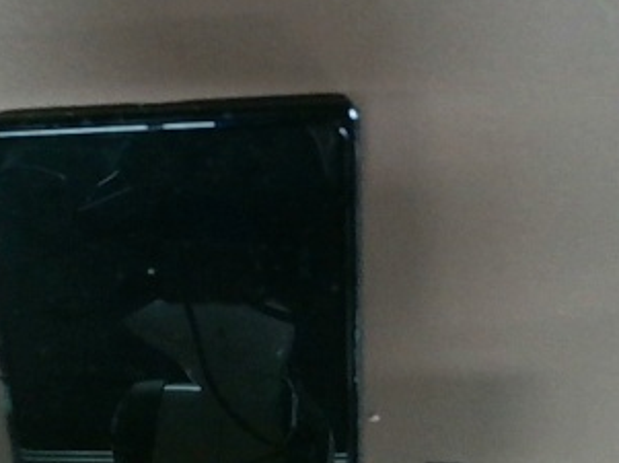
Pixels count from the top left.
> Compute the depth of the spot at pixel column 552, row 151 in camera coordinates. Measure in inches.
~6.1 in
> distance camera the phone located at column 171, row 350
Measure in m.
~0.146 m
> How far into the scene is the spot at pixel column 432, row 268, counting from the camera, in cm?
~16.2 cm
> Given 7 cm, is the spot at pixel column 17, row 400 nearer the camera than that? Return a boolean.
false
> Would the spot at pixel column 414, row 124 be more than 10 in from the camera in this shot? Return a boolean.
false
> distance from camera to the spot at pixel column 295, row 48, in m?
~0.144 m
